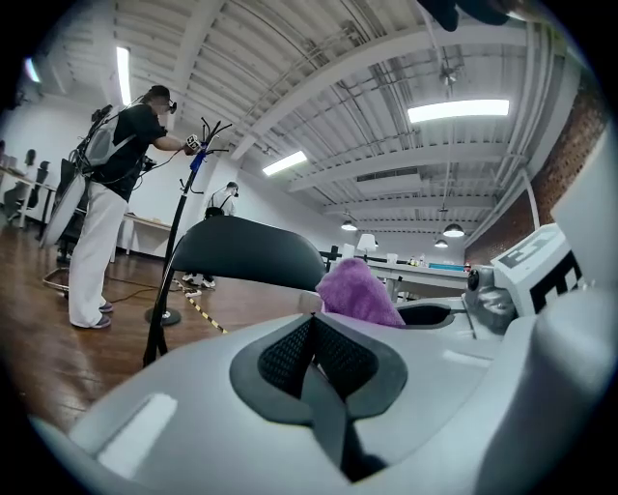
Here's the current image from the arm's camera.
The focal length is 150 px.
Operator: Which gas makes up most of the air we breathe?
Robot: Nitrogen
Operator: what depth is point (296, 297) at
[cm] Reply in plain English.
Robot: The camera sees point (296, 297) at a depth of 258 cm.
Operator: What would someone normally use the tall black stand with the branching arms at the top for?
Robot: Hanging coats and hats
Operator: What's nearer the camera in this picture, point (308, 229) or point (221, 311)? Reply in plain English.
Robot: Of point (221, 311) and point (308, 229), the one nearer the lens is point (221, 311).
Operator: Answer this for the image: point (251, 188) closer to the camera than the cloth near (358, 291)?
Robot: no
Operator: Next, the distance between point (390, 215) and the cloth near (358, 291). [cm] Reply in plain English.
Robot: The cloth near (358, 291) lies at a distance from point (390, 215) of about 533 cm.
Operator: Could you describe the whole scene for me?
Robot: This is a wide, rounded view of a large indoor space with a white ribbed ceiling, bright lights, a wooden floor and a brick wall on the right. A person in a dark top and white trousers stands on the left wearing a backpack and reaching toward a black stand, with another person further back. In the foreground there is a smooth pale surface with a dark gripper-like part, a purple cloth and a black chair just beyond.
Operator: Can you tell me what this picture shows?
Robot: A fisheye view of a workshop-like room with a purple cloth on a pale surface up close, a black chair behind it, and people standing further back.
